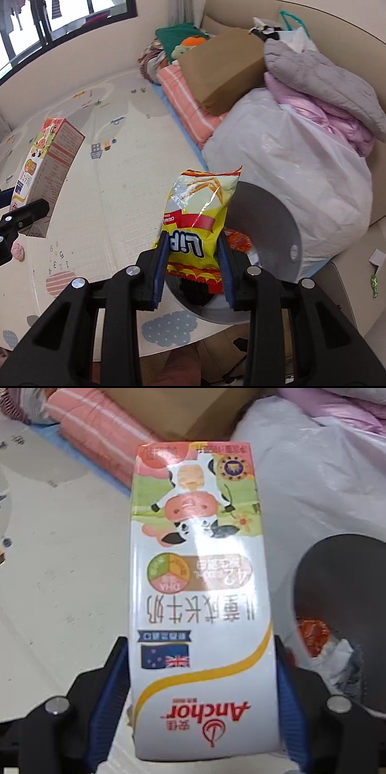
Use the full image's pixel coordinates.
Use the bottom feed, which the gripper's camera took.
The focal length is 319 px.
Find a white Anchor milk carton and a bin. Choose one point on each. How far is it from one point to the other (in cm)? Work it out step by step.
White Anchor milk carton: at (197, 602), depth ≈ 10.2 cm
Bin: at (368, 623), depth ≈ 44.4 cm
Offset across the image ≈ 28.0 cm
Depth offset = 44.4 - 10.2 = 34.2 cm
Total distance = sqrt(offset across the image^2 + depth offset^2) = sqrt(28.0^2 + 34.2^2) = 44.2 cm
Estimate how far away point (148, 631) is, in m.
0.10
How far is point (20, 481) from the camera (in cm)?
76.1
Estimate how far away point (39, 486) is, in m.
0.75
